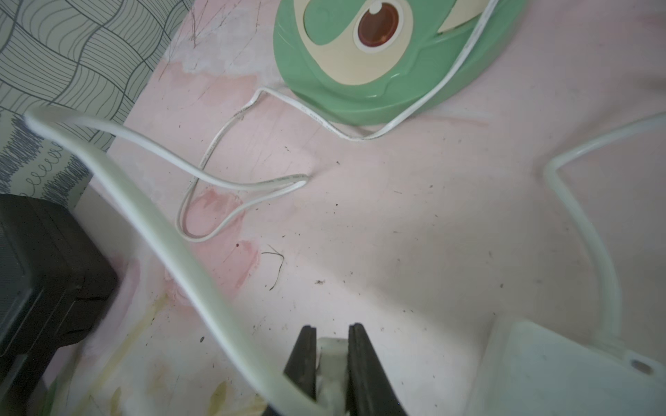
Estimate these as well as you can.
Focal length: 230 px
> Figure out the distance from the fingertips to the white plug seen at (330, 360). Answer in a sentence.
The white plug seen at (330, 360) is located 2.0 centimeters from the end effector's fingertips.
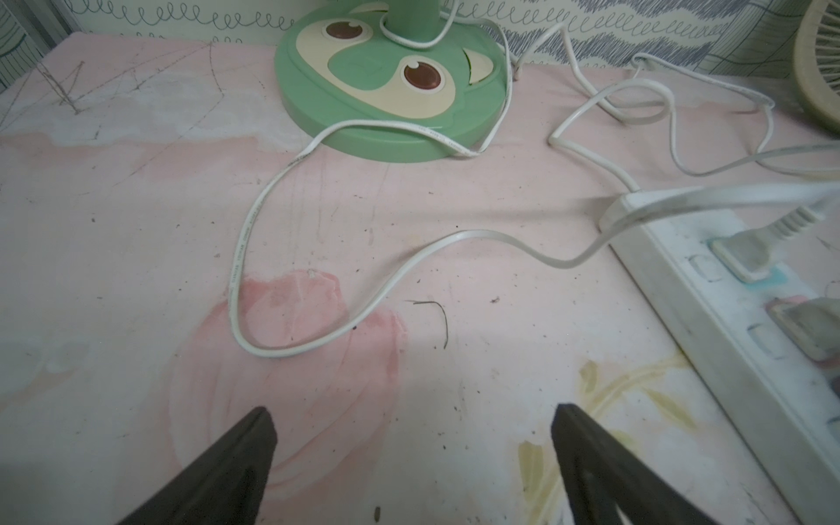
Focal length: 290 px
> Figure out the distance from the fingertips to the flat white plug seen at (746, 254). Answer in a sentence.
The flat white plug seen at (746, 254) is located 21.7 centimeters from the end effector's fingertips.
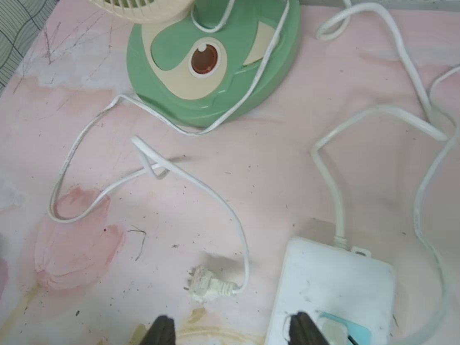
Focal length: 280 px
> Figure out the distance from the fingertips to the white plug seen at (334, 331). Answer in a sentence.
The white plug seen at (334, 331) is located 13.3 centimeters from the end effector's fingertips.
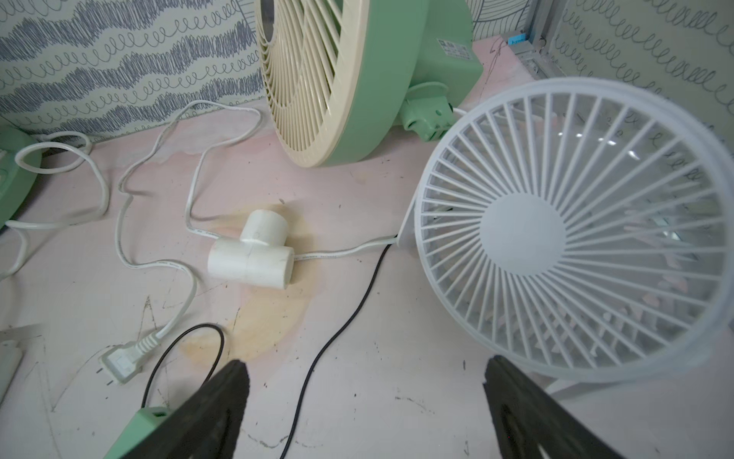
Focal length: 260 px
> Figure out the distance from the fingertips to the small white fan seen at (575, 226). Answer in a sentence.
The small white fan seen at (575, 226) is located 10.0 centimeters from the end effector's fingertips.
